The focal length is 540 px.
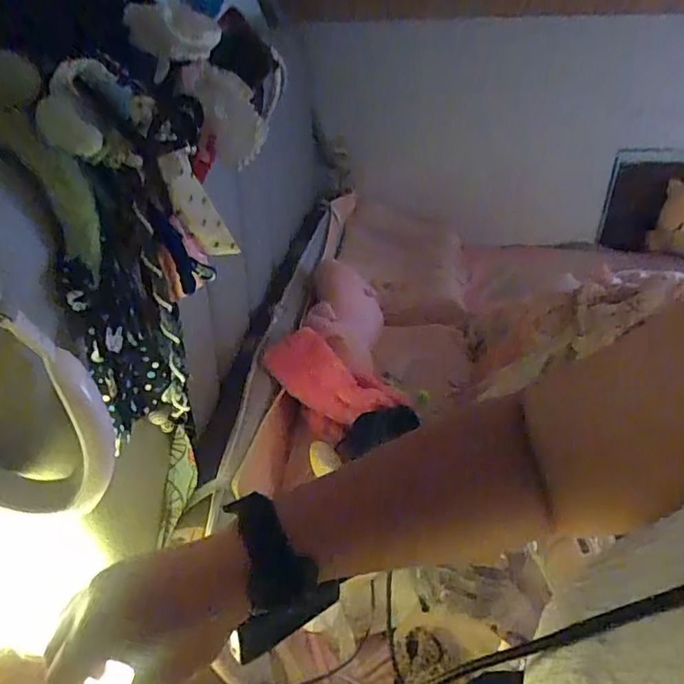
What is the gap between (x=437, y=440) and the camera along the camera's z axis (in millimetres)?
345

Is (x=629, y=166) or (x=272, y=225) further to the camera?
(x=629, y=166)

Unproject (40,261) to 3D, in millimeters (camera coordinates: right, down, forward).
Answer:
(-223, -60, 400)

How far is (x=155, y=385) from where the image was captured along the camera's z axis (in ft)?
1.796

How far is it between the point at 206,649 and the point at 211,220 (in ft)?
1.160

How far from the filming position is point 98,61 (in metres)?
0.415

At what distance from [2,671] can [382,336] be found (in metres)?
0.931

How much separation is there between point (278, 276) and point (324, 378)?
14.73 inches

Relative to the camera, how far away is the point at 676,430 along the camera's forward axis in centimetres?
28.7

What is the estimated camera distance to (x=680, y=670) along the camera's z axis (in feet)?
0.597

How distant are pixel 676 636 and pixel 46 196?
0.443 m

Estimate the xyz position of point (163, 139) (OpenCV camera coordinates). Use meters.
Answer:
(-0.147, -0.167, 0.447)

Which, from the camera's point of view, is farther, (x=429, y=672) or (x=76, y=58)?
(x=429, y=672)

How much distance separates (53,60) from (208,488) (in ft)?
1.561

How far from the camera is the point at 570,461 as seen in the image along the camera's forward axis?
32.1cm

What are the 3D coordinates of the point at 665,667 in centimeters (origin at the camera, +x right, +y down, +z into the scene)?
(11.2, 11.2, 18.7)

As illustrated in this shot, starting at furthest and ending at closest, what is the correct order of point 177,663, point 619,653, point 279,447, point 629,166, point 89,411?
point 629,166
point 279,447
point 89,411
point 177,663
point 619,653

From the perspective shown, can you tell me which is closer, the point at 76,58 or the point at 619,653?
the point at 619,653

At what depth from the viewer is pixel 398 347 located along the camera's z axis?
117.5 cm

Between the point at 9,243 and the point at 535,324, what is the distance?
2.876 feet

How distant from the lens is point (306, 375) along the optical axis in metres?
0.867

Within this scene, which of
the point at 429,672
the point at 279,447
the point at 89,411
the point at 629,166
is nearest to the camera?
the point at 89,411

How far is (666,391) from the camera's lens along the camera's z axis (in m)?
0.286
